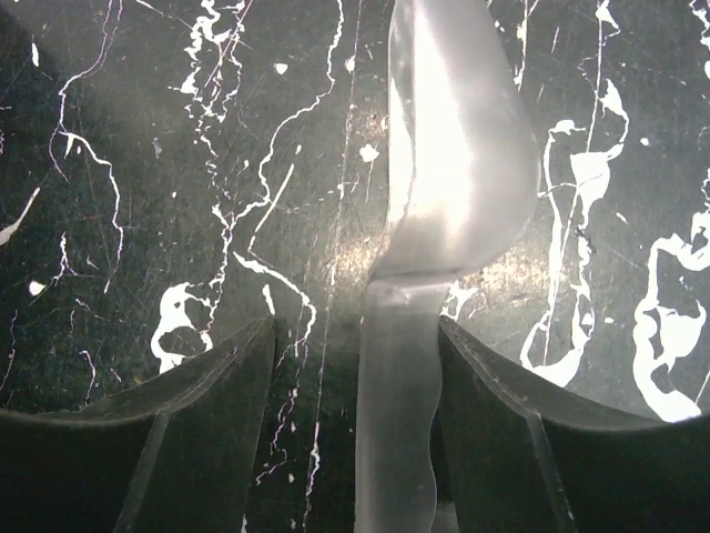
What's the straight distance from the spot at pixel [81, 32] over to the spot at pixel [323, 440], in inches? I'd say 7.4 inches.
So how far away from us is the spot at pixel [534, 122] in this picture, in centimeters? I'd estimate 15.8 centimeters.
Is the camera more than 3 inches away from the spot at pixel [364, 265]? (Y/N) Y
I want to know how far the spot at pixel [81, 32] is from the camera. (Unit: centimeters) It's about 17.5 centimeters away.
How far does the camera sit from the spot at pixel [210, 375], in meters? It's 0.093 meters away.
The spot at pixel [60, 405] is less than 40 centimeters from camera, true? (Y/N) Y
